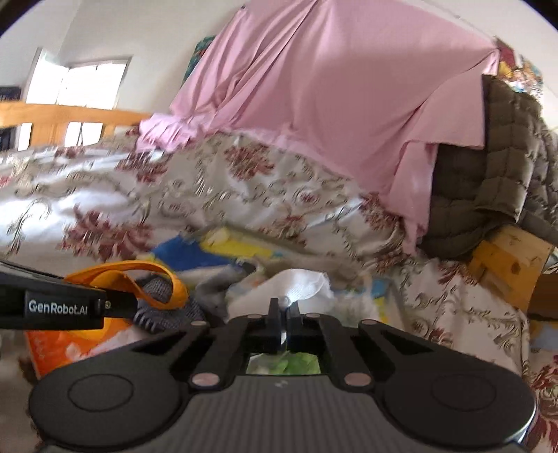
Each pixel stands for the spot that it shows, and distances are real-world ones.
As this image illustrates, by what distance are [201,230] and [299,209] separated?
225mm

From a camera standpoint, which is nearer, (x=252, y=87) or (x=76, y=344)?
(x=76, y=344)

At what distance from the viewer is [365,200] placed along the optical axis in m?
0.631

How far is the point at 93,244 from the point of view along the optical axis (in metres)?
0.283

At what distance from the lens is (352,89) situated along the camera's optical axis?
2.862 feet

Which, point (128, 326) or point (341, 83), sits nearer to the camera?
point (128, 326)

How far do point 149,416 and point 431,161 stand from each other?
803 millimetres

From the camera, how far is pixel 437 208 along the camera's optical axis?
62.0cm

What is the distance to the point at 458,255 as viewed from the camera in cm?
57.0

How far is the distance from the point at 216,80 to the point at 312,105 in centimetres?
46.4

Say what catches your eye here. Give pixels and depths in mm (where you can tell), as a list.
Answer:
- orange packet [66, 345]
- white cloth [296, 284]
- green-filled bag [289, 362]: 198 mm

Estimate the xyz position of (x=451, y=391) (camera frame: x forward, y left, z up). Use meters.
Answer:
(0.044, -0.041, -0.036)

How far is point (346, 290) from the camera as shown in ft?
0.974

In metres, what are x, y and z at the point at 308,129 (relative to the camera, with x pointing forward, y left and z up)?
(0.924, -0.099, 0.436)

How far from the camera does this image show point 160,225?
17.21 inches

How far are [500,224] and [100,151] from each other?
99.1 centimetres

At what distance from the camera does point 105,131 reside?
0.597m
